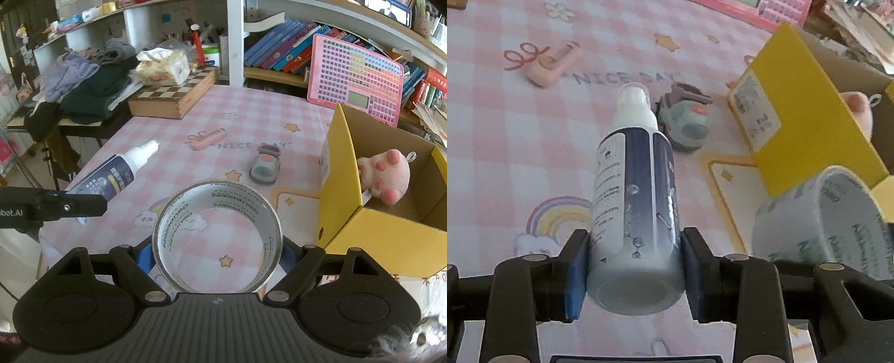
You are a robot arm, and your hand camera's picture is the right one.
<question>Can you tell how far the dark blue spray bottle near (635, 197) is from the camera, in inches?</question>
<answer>6 inches</answer>
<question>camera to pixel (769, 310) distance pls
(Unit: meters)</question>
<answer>0.08 meters</answer>
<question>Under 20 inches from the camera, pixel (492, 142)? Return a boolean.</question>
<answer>true</answer>
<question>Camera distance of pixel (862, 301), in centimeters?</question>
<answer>9 centimeters</answer>
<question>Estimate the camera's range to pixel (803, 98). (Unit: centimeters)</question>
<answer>40 centimeters</answer>
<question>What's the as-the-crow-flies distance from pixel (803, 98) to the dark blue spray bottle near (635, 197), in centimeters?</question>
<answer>31 centimeters</answer>
